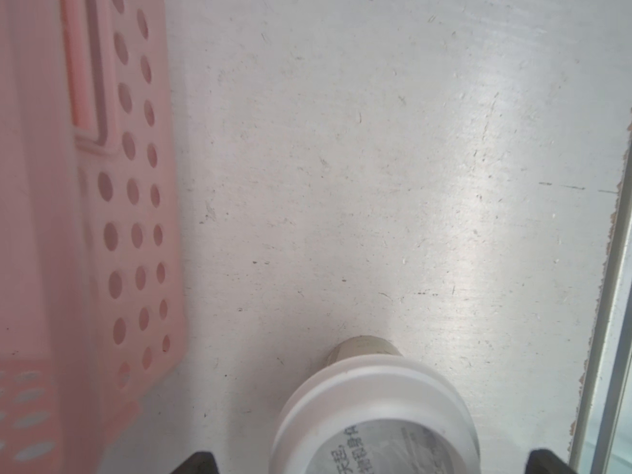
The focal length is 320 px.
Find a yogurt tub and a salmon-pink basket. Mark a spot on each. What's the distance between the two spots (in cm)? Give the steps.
Yogurt tub: pixel (403, 448), depth ≈ 10.1 cm
Salmon-pink basket: pixel (25, 288), depth ≈ 15.6 cm
Difference across the image ≈ 18.0 cm
Depth difference = 15.6 - 10.1 = 5.5 cm
Total distance = √(difference across the image² + depth difference²) = √(18.0² + 5.5²) = 18.8 cm
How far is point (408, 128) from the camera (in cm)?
15.8
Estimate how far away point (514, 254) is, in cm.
17.1
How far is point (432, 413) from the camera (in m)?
0.098
